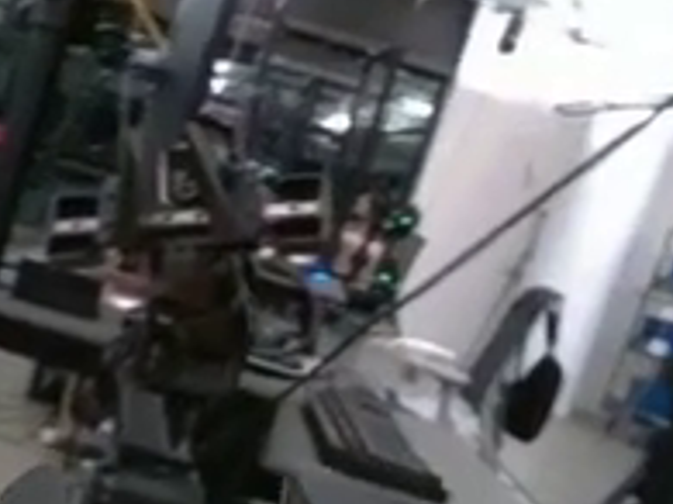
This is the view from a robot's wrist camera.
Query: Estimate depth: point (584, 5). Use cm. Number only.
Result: 550.8
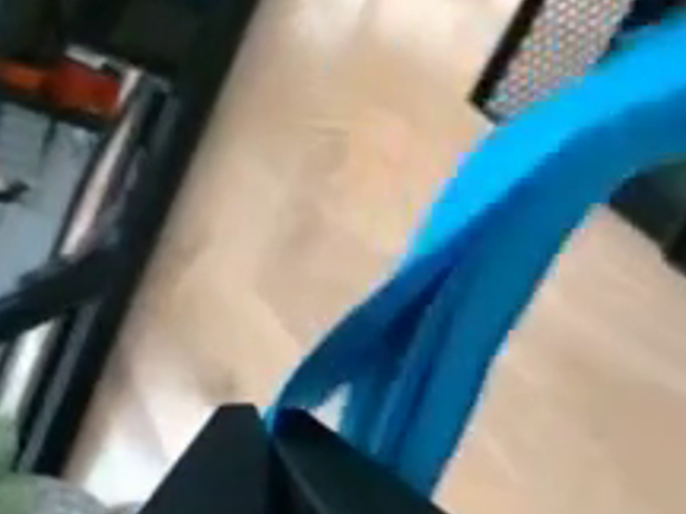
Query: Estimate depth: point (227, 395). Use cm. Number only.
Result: 44.5
